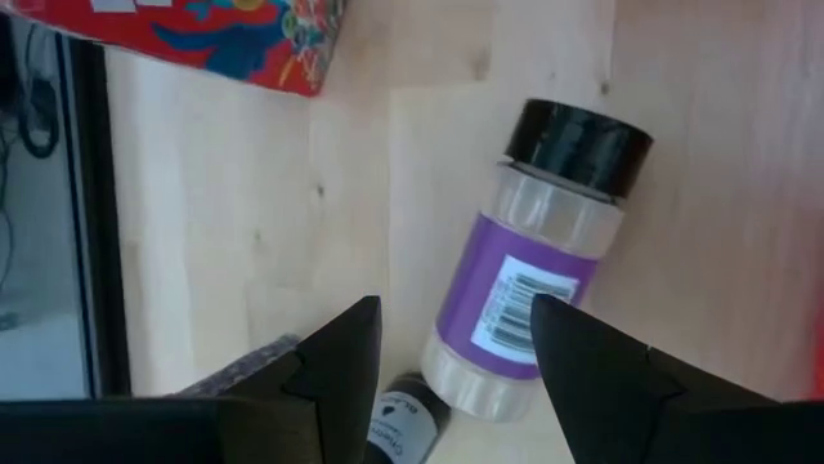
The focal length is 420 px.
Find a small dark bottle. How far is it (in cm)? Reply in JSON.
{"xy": [410, 413], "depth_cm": 17.2}
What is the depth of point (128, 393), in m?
0.299
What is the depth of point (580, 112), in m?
0.121
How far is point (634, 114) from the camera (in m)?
0.157
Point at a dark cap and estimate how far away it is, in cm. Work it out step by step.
Position in the image: (585, 147)
Endpoints: (518, 122), (638, 167)
Size in pixels = √((638 − 518)² + (167 − 122)²) = 128 px
Actual size ≈ 3.9 cm
Depth = focal length × actual size / size in pixels = 420 × 3.9 / 128 = 12.8 cm
